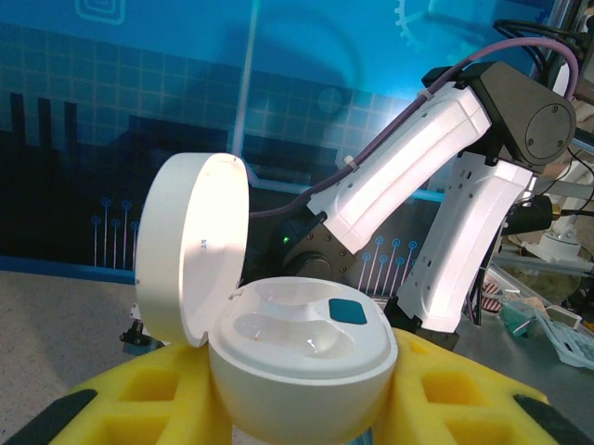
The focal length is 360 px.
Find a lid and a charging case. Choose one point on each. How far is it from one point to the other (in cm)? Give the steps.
Lid: at (180, 255), depth: about 5.8 cm
Charging case: at (303, 349), depth: about 6.5 cm
Offset across the image: about 2.7 cm
Depth offset = 6.5 - 5.8 = 0.7 cm
Total distance = sqrt(offset across the image^2 + depth offset^2) = sqrt(2.7^2 + 0.7^2) = 2.8 cm
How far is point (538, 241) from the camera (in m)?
1.264
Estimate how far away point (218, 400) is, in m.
0.069
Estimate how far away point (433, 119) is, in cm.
32.0
